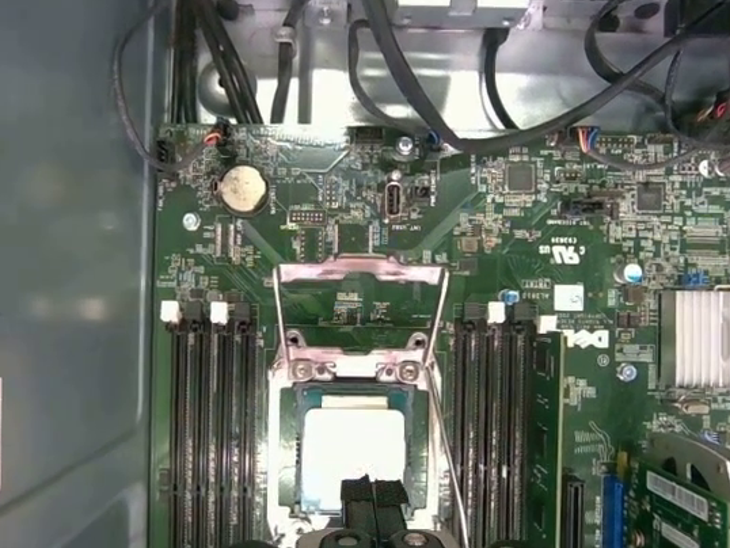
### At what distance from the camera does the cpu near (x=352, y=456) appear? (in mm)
around 228 millimetres

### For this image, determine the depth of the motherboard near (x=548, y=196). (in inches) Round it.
around 10 inches

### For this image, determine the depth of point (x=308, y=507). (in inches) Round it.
around 9 inches

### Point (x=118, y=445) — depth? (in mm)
around 207 millimetres

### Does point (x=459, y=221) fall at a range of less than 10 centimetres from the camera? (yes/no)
no

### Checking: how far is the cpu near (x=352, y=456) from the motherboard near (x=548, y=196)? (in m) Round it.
around 0.14 metres

